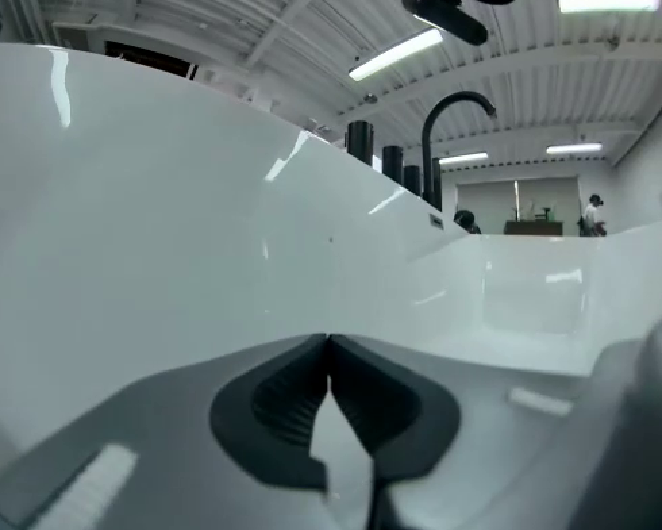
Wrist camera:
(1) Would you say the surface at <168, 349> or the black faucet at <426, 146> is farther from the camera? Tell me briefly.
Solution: the black faucet at <426, 146>
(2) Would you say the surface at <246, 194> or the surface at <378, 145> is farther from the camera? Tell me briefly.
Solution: the surface at <378, 145>
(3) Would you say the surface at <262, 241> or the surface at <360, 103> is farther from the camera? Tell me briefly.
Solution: the surface at <360, 103>
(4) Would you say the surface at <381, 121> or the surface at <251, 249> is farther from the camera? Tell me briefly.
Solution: the surface at <381, 121>
